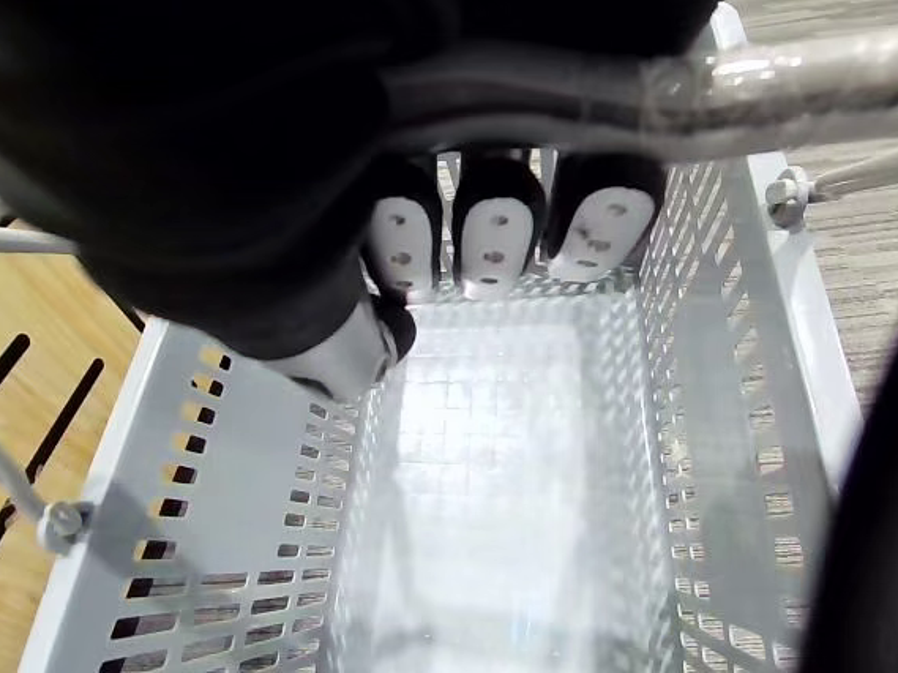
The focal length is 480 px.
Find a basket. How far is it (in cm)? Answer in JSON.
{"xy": [587, 482], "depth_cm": 31.9}
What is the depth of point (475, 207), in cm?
8.7
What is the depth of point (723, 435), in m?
0.177
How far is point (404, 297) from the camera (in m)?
0.115
